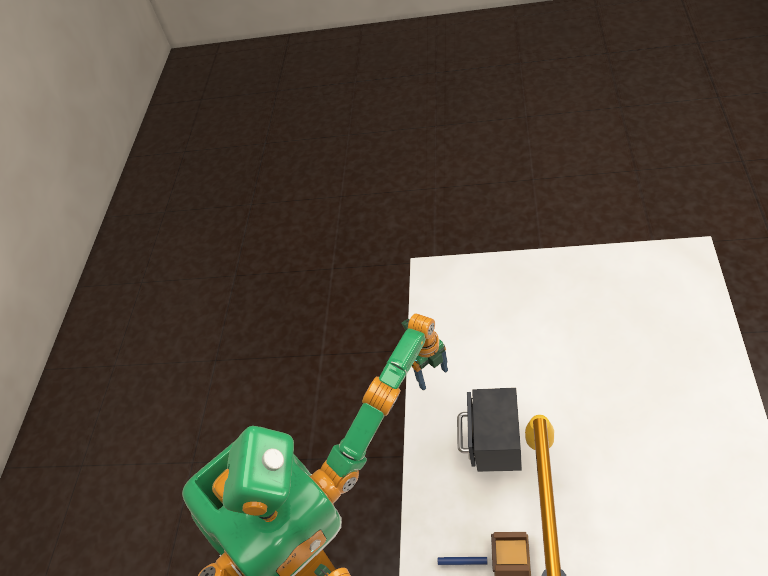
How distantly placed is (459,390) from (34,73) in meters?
2.988

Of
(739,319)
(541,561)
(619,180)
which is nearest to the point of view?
(541,561)

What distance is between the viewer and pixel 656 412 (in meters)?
2.262

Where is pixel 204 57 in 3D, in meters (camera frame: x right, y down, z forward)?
(-1.341, -1.722, 5.461)

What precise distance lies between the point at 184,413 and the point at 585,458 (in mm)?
2032

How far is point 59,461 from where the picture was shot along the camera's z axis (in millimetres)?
3452

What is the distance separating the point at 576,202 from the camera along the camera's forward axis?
12.877ft

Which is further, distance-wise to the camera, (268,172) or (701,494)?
(268,172)

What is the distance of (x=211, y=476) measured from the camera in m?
1.776

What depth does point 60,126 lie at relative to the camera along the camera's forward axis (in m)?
4.117

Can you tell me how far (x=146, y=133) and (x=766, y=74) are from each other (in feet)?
12.907

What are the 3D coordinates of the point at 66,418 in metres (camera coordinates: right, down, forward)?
(-1.564, 0.643, 3.601)

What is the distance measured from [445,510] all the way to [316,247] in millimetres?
2135

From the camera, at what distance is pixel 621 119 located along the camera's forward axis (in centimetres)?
427.2

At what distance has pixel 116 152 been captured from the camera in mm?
4707

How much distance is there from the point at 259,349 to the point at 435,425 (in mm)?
1532

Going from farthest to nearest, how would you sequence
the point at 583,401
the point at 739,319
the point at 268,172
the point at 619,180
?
the point at 268,172, the point at 619,180, the point at 739,319, the point at 583,401

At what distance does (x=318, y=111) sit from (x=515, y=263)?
252.0cm

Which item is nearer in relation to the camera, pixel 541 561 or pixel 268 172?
pixel 541 561

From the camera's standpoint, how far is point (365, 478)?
10.292 feet

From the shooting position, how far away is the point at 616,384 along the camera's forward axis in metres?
2.344

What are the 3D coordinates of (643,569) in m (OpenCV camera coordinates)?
(0.705, 0.765, 1.986)
